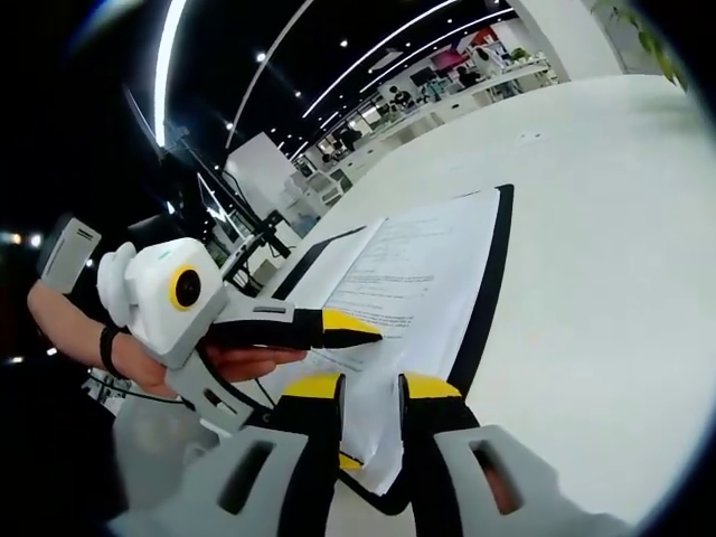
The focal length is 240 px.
**Find the distance between pixel x=316, y=173 and the camera. Give it in millimetres. No need to be exact.**
Roughly 3171 millimeters

**Find the distance between pixel x=307, y=361 and the camera. Give it in millimetres. No need to be exact.**
Roughly 224 millimeters

**Find the distance between pixel x=399, y=350 and the camera. Give it in millimetres. No need to be exact.**
Roughly 161 millimeters

**Find the distance between pixel x=266, y=448 and the camera. Give it in millimetres. No need to be exact.**
Roughly 50 millimeters

**Find the distance between pixel x=368, y=210 and the camera. Give it in millimetres. No need to be exact.**
Roughly 501 millimeters

**Find the distance between pixel x=165, y=293 and the camera. Give it in millimetres. No need to be exact.**
Roughly 91 millimeters

